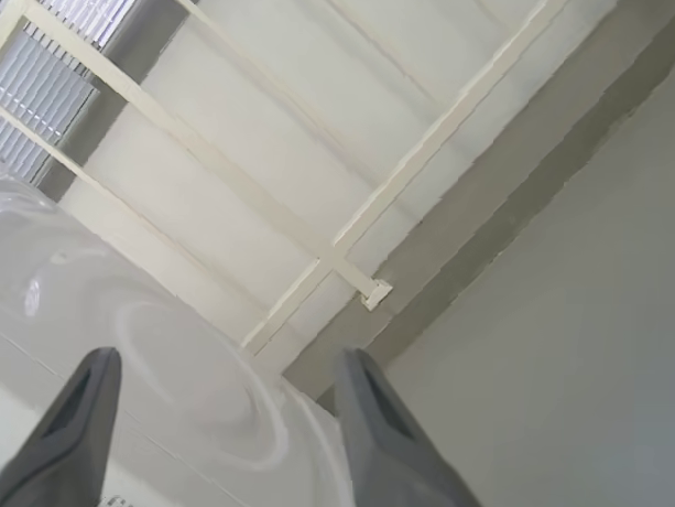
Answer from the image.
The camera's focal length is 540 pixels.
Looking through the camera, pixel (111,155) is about 1089 mm away.
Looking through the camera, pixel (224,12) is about 1081 mm away.
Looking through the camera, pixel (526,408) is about 843 mm away.
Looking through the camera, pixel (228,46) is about 1091 mm away.
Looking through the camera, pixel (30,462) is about 71 mm away.
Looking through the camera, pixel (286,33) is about 1110 mm away.
